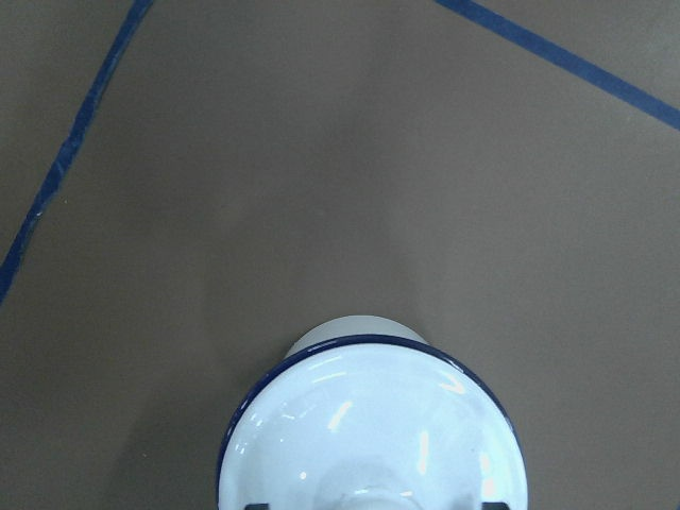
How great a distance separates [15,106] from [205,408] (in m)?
0.20

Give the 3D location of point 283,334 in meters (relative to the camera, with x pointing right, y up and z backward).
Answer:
(-0.031, -0.043, -0.272)

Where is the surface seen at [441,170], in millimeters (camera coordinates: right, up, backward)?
(55, 47, -269)

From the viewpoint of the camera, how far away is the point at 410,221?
27.0 centimetres

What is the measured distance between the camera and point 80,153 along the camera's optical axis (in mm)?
272

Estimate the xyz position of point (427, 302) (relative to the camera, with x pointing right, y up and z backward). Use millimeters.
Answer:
(48, -25, -270)

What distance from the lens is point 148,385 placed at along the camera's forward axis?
0.27 metres

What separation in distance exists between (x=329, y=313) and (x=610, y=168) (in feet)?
0.56

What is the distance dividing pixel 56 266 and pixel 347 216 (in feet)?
0.54

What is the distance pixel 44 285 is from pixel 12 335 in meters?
0.03

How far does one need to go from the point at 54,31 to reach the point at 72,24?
0.43 inches

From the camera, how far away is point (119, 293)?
0.896ft

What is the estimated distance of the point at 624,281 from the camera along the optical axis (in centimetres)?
26.8

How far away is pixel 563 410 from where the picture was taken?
0.27 meters

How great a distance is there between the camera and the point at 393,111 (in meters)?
0.27

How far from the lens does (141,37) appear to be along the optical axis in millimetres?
271

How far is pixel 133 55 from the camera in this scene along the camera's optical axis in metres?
0.27

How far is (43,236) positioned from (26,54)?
102 millimetres
